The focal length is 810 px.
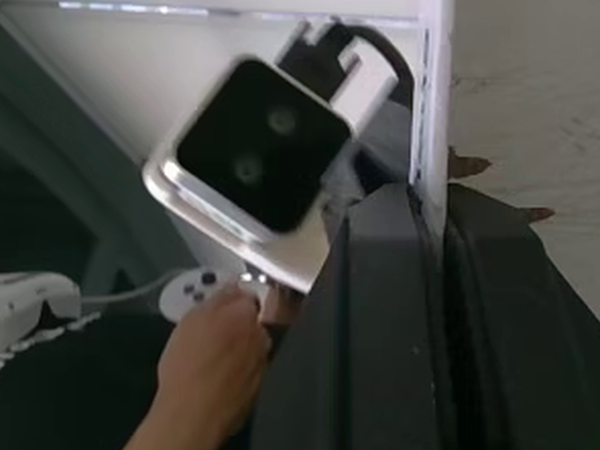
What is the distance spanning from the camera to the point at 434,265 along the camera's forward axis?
0.080 metres

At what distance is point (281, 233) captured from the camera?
21.5cm

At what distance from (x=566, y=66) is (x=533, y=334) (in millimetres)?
72

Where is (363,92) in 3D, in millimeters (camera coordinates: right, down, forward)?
(17, -36, 217)

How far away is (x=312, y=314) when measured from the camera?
77 mm

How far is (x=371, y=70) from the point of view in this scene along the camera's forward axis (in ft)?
0.716

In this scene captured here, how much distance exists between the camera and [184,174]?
220 millimetres

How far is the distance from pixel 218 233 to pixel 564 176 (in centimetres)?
11.6

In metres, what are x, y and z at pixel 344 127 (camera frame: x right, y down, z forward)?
(0.012, -0.025, 0.207)

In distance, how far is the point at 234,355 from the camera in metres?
0.713

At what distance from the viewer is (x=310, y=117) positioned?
0.695 ft

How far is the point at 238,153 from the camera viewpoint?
0.217m

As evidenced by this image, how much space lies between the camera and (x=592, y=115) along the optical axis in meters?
0.126

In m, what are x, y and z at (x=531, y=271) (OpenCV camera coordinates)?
(0.021, 0.004, 0.072)
